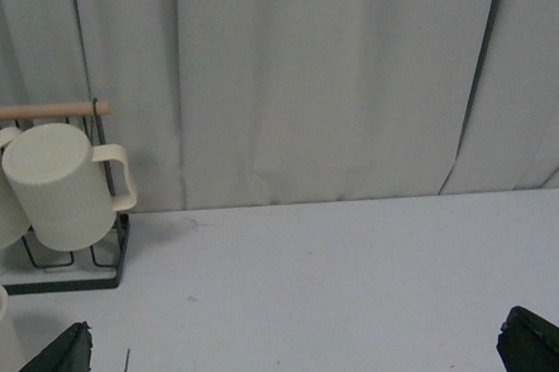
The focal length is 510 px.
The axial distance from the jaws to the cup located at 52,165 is 310 mm.
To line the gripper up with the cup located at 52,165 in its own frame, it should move 162 mm left and 108 mm down.
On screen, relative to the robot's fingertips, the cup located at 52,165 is higher.
